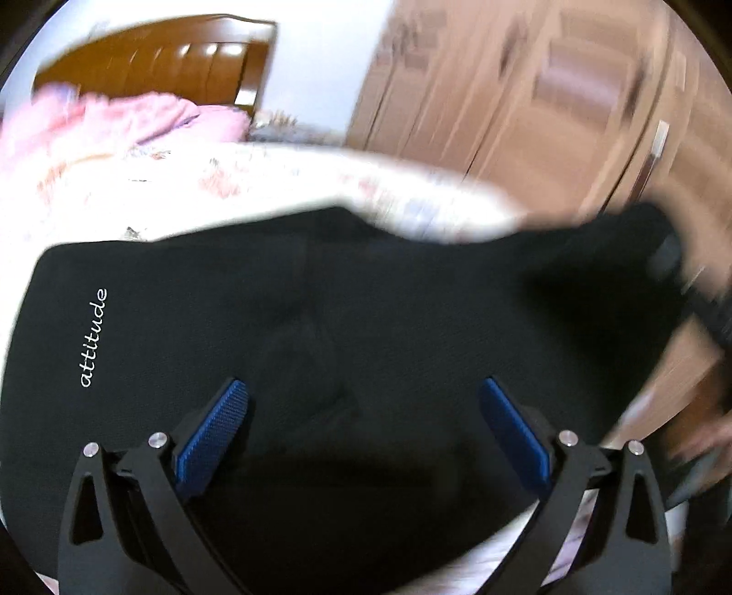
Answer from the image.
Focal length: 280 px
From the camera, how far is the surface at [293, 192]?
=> I'd say 31.6 cm.
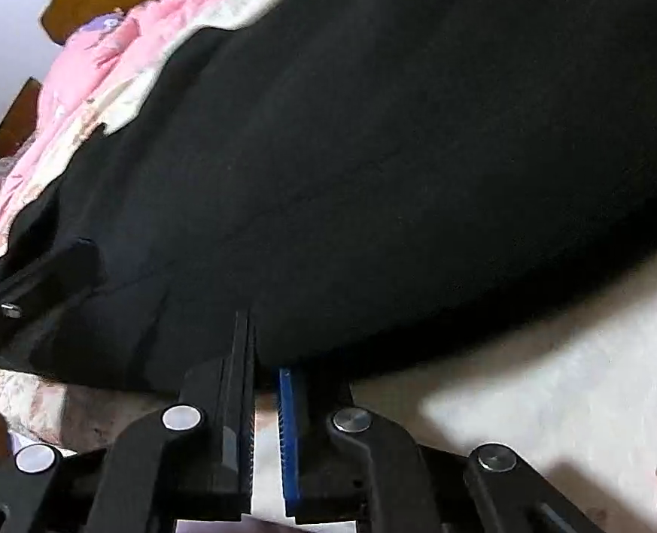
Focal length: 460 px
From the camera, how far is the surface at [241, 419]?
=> I'd say 8.5 cm.
